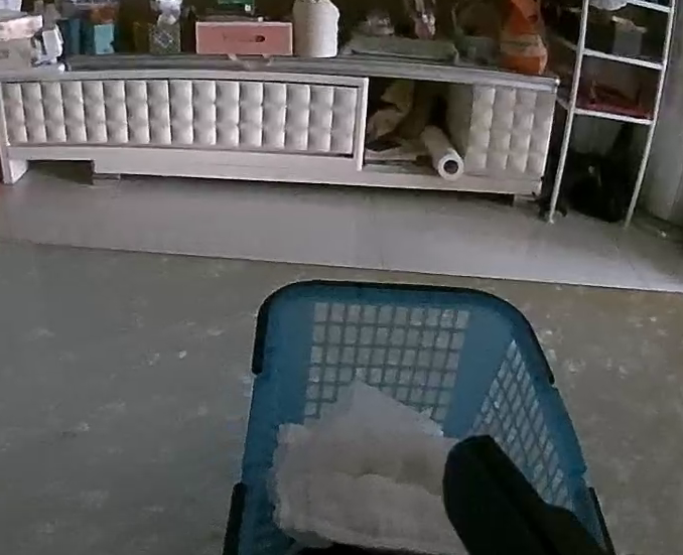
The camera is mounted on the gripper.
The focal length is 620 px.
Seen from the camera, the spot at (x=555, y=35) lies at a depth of 165cm.
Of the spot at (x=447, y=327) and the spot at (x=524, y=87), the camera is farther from the spot at (x=524, y=87).
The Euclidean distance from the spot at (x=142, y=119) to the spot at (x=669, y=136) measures 162cm.
